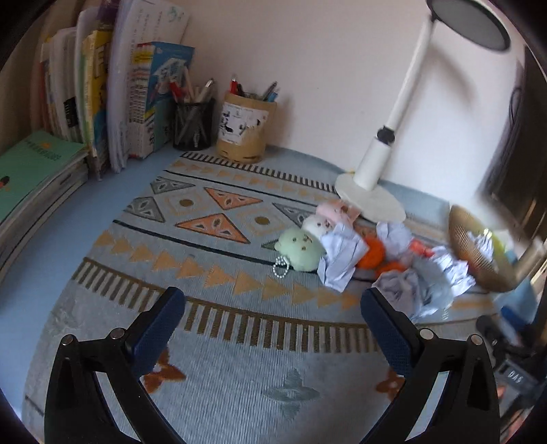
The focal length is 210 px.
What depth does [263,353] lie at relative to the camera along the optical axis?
14.0 centimetres

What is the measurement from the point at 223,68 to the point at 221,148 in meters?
0.179

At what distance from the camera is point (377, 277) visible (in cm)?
22.2

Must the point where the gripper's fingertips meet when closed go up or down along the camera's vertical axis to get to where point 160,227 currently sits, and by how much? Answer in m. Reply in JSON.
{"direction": "up", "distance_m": 0.035}

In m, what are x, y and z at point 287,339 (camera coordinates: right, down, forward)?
(0.013, 0.091, 0.154)

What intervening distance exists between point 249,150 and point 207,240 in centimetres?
20.4

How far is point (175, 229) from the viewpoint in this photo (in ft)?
0.700

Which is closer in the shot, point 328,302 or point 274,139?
point 328,302

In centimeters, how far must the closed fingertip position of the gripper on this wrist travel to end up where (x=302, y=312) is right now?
6.8

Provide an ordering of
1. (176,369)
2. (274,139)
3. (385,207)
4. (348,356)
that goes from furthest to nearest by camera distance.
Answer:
(274,139) > (385,207) > (348,356) > (176,369)

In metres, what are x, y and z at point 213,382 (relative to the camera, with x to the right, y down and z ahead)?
(-0.040, 0.109, 0.114)

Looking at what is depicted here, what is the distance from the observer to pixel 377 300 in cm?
8.5

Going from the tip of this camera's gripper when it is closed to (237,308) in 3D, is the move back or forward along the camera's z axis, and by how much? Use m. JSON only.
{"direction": "forward", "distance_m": 0.035}

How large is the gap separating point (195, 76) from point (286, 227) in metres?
0.370

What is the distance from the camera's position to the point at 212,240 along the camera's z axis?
215 mm

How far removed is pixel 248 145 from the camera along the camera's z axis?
1.129 feet

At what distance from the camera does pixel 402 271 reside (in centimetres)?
19.0

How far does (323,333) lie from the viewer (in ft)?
0.536

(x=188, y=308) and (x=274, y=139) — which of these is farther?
(x=274, y=139)

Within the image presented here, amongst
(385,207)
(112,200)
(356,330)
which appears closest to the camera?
(356,330)

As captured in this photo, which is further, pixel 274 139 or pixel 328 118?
pixel 274 139

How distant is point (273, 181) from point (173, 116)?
0.248 m

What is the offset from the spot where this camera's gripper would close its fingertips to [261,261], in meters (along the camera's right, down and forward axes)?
(-0.010, -0.001, 0.080)

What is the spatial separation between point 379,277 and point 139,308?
8.52 inches

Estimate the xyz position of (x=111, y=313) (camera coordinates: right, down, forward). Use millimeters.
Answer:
(-131, 70, 125)

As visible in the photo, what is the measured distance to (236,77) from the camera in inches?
13.34

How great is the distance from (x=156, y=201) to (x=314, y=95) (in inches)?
13.62
